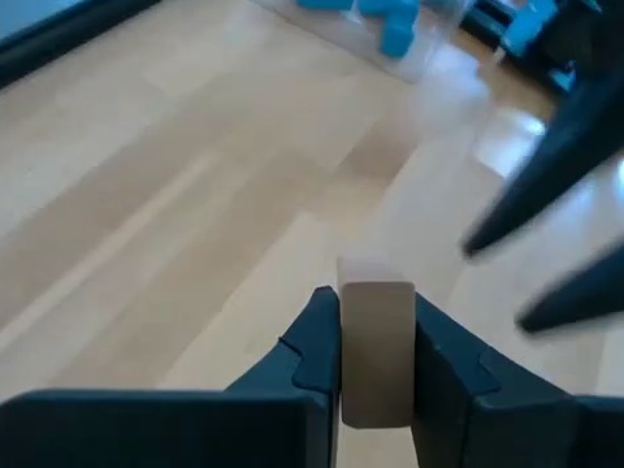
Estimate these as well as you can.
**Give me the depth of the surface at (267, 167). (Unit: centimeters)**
about 36.7 centimetres

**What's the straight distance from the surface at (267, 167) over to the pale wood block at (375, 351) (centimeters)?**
about 29.6 centimetres

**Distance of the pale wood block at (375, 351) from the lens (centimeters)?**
about 8.6 centimetres

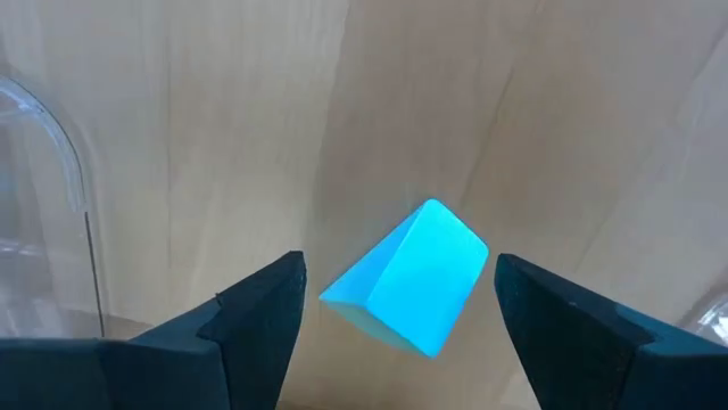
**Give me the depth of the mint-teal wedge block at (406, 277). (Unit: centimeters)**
about 10.7 centimetres

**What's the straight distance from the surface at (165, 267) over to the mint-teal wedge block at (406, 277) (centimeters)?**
about 9.1 centimetres

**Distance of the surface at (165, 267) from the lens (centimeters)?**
about 13.5 centimetres

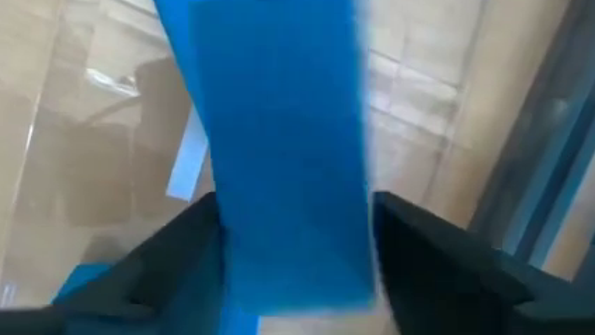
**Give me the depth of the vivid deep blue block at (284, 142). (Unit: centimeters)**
about 8.8 centimetres

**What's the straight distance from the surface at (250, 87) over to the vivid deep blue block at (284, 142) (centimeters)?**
about 1.2 centimetres

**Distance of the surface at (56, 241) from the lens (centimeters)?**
about 16.0 centimetres

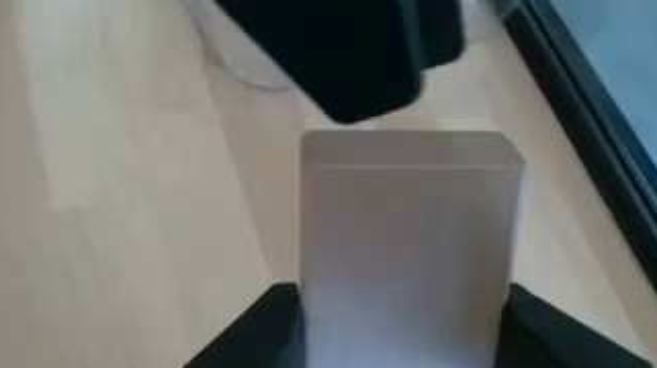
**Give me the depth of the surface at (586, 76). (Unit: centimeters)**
about 49.0 centimetres

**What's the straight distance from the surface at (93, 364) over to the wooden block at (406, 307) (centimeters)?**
about 22.1 centimetres

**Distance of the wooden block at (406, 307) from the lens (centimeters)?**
about 9.7 centimetres

